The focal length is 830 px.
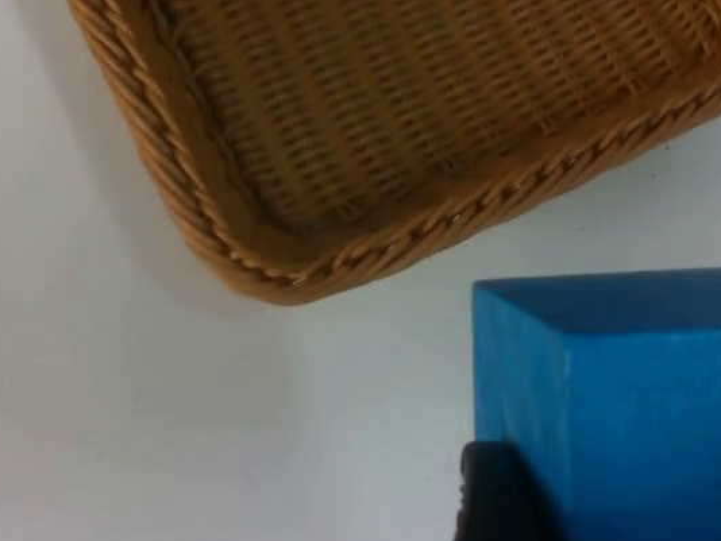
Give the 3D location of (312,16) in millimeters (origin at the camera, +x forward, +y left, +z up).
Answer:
(353, 20, 108)

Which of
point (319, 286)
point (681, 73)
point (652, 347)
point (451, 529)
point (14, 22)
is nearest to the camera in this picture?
point (652, 347)

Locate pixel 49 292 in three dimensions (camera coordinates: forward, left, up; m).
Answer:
(0.317, 0.117, -0.008)

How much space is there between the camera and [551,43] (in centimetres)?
36.8

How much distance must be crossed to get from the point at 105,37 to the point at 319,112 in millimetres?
94

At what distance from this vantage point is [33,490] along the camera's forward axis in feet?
0.978

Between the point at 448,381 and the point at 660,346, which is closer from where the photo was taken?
the point at 660,346

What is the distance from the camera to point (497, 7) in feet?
1.209

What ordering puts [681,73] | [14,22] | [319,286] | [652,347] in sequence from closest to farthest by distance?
[652,347], [319,286], [14,22], [681,73]

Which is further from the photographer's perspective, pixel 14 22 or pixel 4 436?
pixel 14 22

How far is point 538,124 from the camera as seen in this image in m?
0.358

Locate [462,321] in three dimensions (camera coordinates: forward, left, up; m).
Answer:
(0.340, -0.042, -0.021)

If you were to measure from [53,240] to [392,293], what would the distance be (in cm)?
13.3

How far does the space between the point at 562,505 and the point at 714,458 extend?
0.057 ft

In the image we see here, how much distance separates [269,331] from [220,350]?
0.020 m

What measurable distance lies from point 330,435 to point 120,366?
0.273 ft

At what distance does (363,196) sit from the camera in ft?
1.101

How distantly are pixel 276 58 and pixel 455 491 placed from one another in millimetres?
190

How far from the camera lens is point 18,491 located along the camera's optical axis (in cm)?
29.7

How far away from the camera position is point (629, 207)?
366mm

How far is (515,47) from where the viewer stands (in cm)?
36.5

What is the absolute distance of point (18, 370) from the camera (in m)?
0.308

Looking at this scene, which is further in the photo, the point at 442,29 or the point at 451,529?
the point at 442,29
